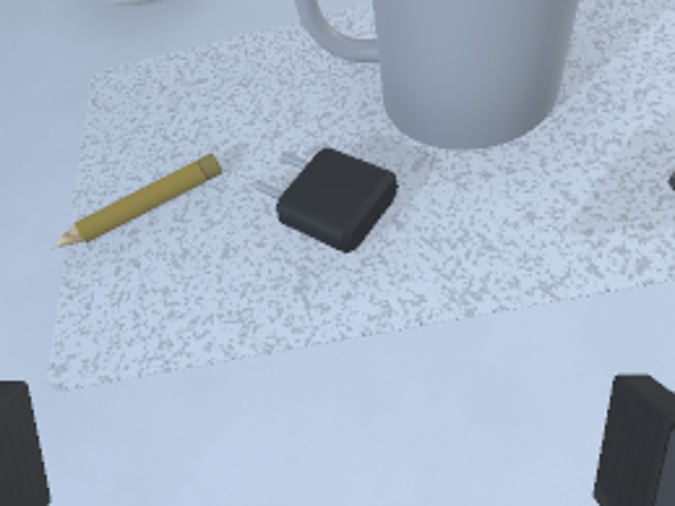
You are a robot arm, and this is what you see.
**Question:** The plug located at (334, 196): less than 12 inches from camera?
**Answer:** yes

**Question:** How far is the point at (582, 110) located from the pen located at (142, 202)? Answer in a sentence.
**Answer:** The actual distance between the point at (582, 110) and the pen located at (142, 202) is close to 8.0 inches.

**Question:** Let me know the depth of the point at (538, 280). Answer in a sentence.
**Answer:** The z-distance from the camera to the point at (538, 280) is 8.6 inches.

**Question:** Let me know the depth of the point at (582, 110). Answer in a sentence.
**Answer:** Measured from the camera, the point at (582, 110) is 10.4 inches away.

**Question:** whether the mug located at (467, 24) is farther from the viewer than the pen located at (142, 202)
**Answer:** no

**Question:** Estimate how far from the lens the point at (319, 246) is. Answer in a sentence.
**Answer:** The point at (319, 246) appears at a camera distance of 9.6 inches.

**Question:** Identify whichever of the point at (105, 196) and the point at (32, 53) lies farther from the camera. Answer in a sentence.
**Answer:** In this photo, of the point at (105, 196) and the point at (32, 53), the more distant one is the point at (32, 53).

